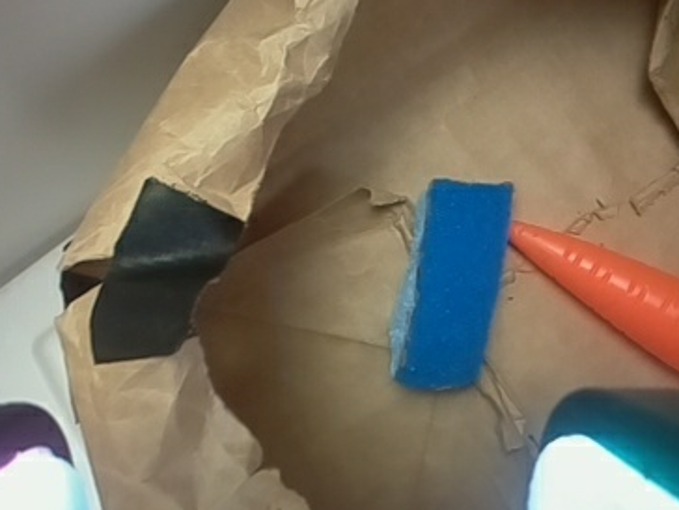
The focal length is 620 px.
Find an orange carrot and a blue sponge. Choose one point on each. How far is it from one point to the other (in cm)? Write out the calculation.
Orange carrot: pixel (644, 307), depth ~ 19.6 cm
Blue sponge: pixel (452, 281), depth ~ 19.8 cm
Offset across the image ~ 6.4 cm
Depth offset = 19.8 - 19.6 = 0.2 cm
Distance = sqrt(offset across the image**2 + depth offset**2) = sqrt(6.4**2 + 0.2**2) = 6.4 cm
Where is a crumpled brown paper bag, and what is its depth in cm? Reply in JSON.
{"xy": [282, 55], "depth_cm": 13.4}
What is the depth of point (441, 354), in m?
0.193
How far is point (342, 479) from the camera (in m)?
0.220
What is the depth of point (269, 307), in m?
0.229
